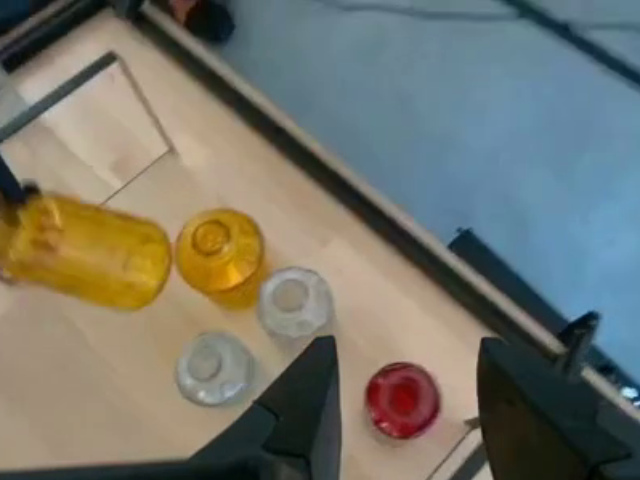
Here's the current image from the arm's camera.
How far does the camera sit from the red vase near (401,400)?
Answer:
~33.7 centimeters
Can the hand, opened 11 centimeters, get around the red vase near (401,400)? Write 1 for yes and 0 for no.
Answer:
1
